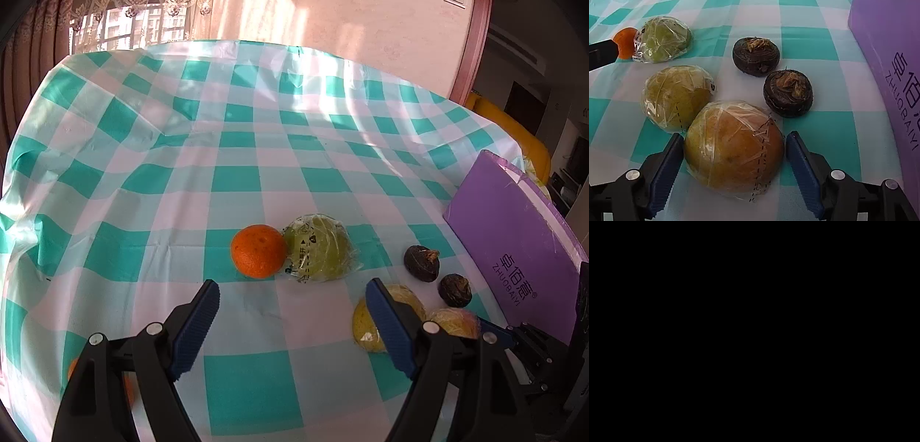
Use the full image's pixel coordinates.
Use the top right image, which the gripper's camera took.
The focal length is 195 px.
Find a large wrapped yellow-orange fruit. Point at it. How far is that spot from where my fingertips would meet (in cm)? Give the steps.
Where the fingertips would meet: at (737, 142), depth ≈ 12.9 cm
Large wrapped yellow-orange fruit: at (732, 147), depth ≈ 9.8 cm
Ahead = object depth − fingertip depth = 9.8 − 12.9 = -3.1 cm
Right of the fingertips ≈ -0.2 cm
Down from the fingertips ≈ -0.6 cm
Straight-line distance = √(ahead² + right² + down²) = √((-3.1)² + (-0.2)² + (-0.6)²) = 3.2 cm
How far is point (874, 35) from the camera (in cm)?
13.6
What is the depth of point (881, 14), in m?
0.11
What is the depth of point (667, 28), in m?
0.19
